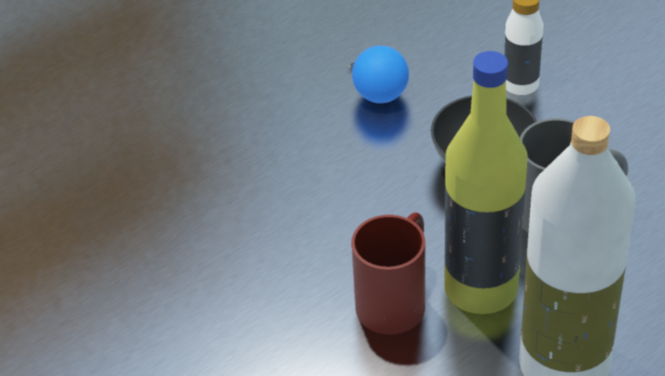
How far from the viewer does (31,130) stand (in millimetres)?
1616

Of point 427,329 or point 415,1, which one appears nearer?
point 427,329

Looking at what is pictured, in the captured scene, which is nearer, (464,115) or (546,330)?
(546,330)

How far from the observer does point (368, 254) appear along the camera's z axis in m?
1.38

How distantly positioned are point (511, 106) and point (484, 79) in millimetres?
351

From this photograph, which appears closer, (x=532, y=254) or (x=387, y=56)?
(x=532, y=254)

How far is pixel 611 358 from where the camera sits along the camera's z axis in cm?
131.5

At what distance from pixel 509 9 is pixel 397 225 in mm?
481

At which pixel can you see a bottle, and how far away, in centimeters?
[576, 258], 117.0 centimeters

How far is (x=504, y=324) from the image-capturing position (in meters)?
1.38

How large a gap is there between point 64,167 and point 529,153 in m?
0.53

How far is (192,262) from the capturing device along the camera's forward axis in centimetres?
145.7

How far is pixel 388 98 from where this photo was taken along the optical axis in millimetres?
1590

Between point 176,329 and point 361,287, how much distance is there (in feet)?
0.65

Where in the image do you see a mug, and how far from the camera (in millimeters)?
(394, 287), 1324 millimeters

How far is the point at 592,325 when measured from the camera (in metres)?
1.24

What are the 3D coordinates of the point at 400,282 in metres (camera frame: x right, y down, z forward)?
(0.065, 0.091, 1.321)

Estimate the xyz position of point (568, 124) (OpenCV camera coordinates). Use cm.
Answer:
(24.7, -6.6, 143.6)

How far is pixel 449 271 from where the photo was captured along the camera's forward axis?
4.503 ft
